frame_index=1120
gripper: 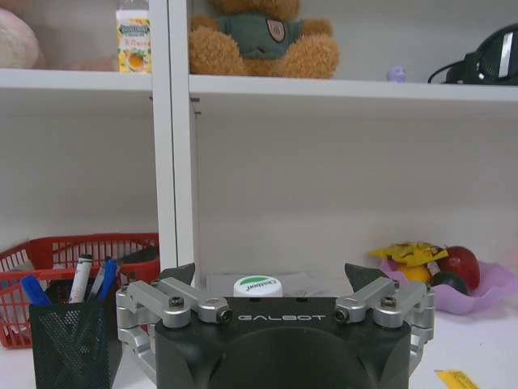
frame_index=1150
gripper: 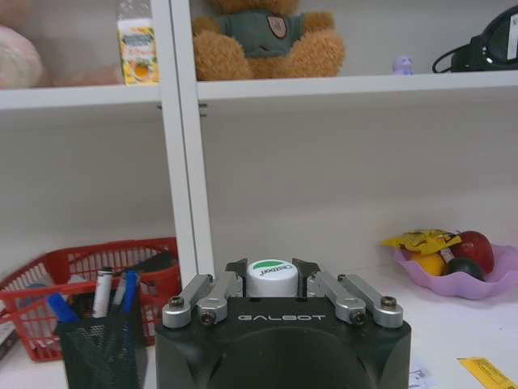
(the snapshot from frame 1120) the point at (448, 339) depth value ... 45.2 cm
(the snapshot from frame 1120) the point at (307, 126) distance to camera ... 60.8 cm
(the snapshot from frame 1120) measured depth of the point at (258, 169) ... 60.8 cm
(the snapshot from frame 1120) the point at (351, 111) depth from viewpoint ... 50.2 cm
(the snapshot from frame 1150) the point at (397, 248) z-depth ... 60.3 cm
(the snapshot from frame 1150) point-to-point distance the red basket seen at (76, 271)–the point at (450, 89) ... 64.6 cm
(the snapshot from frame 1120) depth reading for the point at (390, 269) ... 58.3 cm
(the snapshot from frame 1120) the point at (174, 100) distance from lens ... 34.0 cm
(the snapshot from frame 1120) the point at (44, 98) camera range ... 37.7 cm
